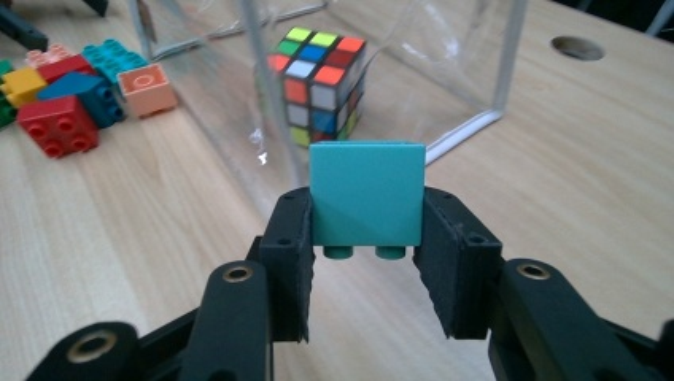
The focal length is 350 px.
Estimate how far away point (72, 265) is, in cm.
18.5
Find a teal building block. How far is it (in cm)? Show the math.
Pixel: (366, 192)
Endpoints: (310, 194), (422, 194)
Size in pixels = 422 - 310 = 112 px
Physical size ~ 3.0 cm
Depth = focal length * physical size / size in pixels = 350 * 3.0 / 112 = 9.4 cm
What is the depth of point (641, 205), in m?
0.22
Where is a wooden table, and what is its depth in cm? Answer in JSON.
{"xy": [573, 183], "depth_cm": 23.0}
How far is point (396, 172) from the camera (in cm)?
9.2
